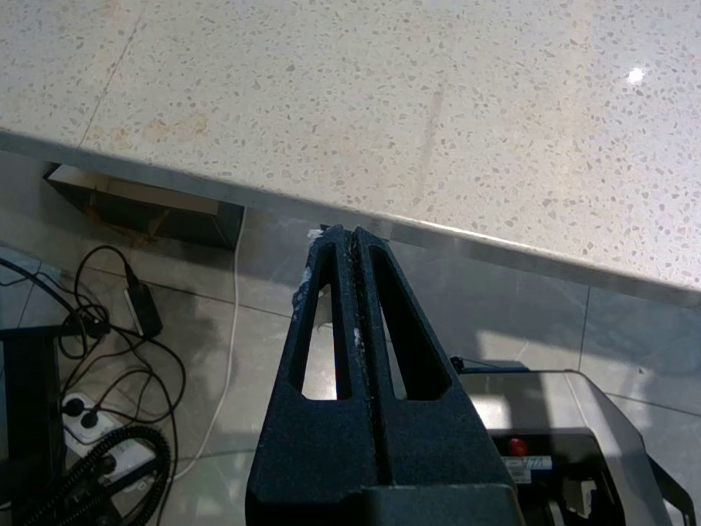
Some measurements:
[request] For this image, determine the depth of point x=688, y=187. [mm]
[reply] Around 286 millimeters.
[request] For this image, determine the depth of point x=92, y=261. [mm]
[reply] Around 1046 millimeters.
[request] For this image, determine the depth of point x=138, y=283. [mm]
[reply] Around 1039 millimeters.
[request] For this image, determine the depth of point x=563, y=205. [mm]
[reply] Around 276 millimeters.
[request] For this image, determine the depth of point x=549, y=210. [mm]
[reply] Around 274 millimeters.
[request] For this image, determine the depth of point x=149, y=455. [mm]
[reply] Around 983 millimeters.
